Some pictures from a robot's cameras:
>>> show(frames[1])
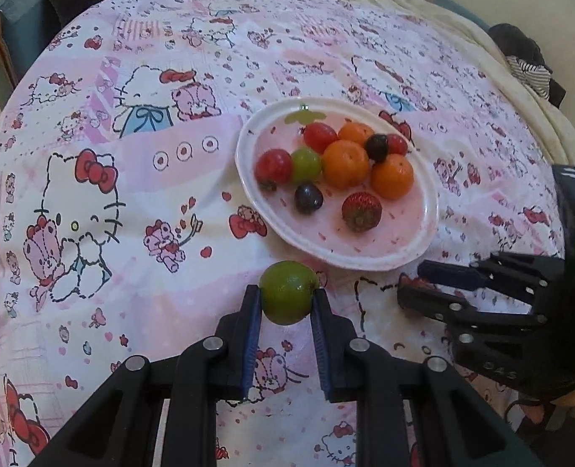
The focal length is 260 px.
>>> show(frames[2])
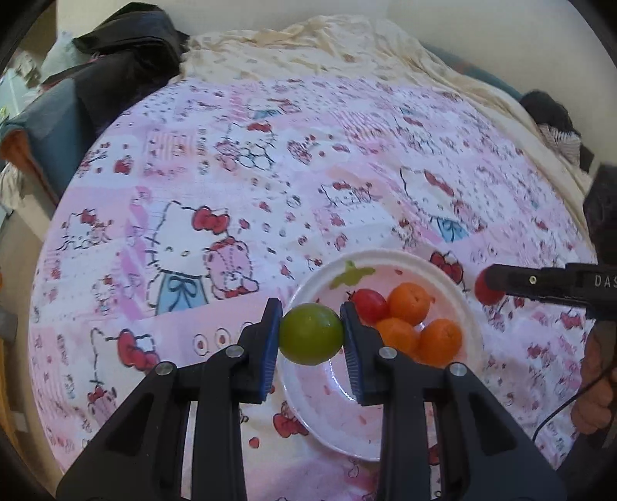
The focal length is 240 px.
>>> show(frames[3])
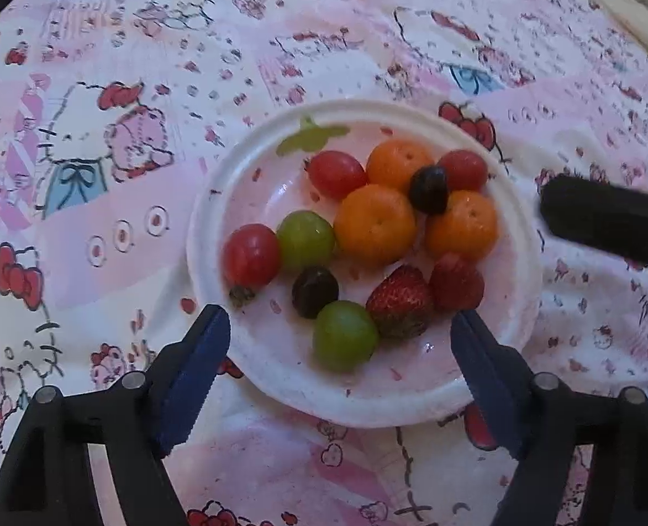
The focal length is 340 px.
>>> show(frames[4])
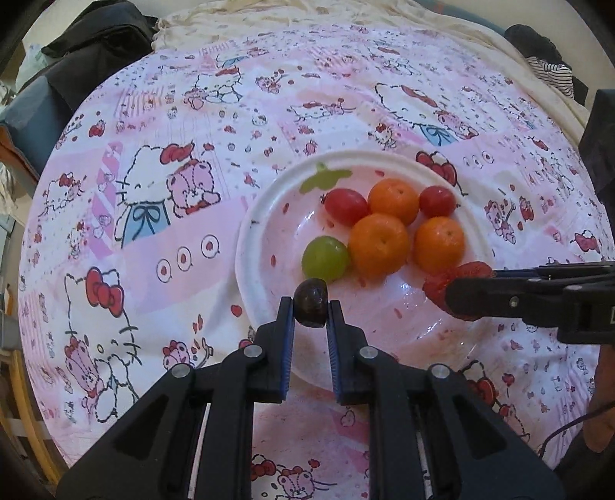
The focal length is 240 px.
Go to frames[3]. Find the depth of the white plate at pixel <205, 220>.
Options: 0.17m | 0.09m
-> 0.17m
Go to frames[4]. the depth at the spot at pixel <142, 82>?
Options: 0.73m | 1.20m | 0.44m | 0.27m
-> 0.27m
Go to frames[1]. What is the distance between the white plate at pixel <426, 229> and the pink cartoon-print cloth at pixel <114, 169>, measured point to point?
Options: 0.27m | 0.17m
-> 0.27m
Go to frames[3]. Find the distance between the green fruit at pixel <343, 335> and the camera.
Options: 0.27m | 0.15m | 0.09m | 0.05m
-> 0.15m
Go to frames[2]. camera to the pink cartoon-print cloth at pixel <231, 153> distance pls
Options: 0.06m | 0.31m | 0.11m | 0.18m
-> 0.31m
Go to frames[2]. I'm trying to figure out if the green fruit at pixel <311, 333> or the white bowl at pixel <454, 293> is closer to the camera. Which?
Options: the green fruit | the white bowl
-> the green fruit
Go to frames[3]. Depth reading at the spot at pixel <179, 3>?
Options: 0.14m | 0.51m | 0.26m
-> 0.26m
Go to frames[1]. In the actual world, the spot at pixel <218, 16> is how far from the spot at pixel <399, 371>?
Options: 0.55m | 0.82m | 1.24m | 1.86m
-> 0.55m
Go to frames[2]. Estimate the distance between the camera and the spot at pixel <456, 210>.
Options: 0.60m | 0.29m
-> 0.29m
